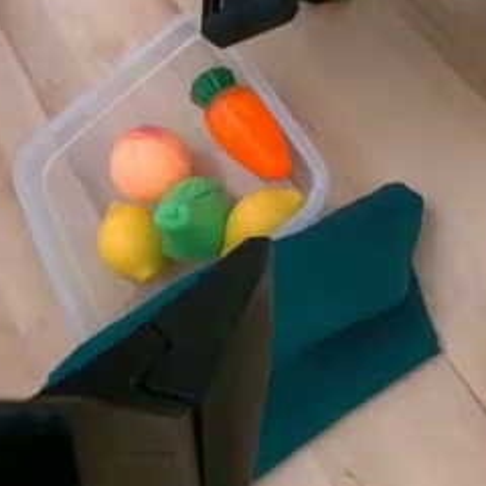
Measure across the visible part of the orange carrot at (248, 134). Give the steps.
Physical size ≈ 8.4 cm
Edges: (207, 72), (277, 177)
Size in pixels = √((277 − 207)² + (177 − 72)²) = 126 px
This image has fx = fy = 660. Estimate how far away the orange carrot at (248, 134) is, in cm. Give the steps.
Distance from the camera = focal length × physical size / size in pixels = 660 × 8.4 / 126 = 44.0 cm
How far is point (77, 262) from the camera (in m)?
0.456
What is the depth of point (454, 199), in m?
0.383
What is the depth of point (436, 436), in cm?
34.3
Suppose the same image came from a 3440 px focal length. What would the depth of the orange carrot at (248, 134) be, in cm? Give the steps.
Distance from the camera = focal length × physical size / size in pixels = 3440 × 8.4 / 126 = 229.3 cm
